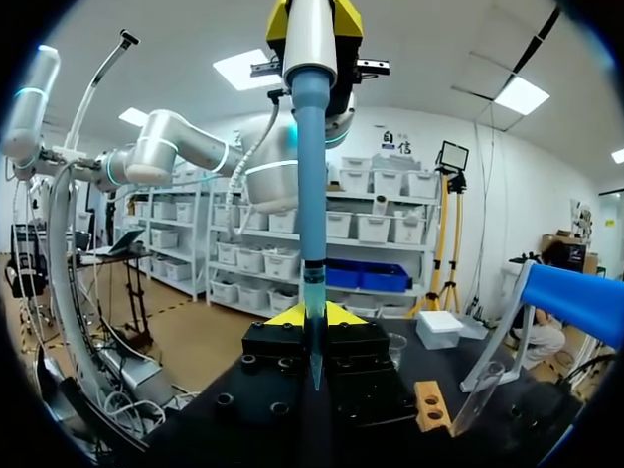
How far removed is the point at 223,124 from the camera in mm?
2754

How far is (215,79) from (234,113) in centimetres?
87.9

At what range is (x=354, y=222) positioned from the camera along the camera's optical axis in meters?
1.961

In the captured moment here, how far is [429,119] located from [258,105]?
7.514ft

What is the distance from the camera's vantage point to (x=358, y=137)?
7.487 ft

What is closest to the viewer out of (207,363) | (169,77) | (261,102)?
(207,363)

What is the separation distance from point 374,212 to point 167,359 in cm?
203.5

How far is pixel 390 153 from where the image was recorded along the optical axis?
219.6cm

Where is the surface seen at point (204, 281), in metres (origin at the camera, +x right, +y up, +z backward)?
(-1.416, -0.633, -2.451)

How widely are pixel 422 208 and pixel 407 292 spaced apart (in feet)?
2.485

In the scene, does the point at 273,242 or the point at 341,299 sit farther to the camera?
the point at 273,242

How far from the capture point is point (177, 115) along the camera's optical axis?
381mm

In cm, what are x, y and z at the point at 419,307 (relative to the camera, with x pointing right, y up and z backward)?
(93.7, -65.2, -158.4)

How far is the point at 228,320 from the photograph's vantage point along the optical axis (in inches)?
76.96

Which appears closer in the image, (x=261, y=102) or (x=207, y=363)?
(x=207, y=363)

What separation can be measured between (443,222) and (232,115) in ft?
10.355

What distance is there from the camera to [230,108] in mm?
2510

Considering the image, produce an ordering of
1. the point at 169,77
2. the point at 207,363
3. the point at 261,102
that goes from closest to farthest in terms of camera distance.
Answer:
the point at 207,363 < the point at 169,77 < the point at 261,102

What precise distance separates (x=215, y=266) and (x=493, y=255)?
336.2cm

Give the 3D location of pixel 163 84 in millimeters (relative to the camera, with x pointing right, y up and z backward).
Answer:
(-1919, 1865, -1634)

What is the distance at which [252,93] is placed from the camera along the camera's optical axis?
2.159 m

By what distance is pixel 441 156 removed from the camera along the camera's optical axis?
1367 mm
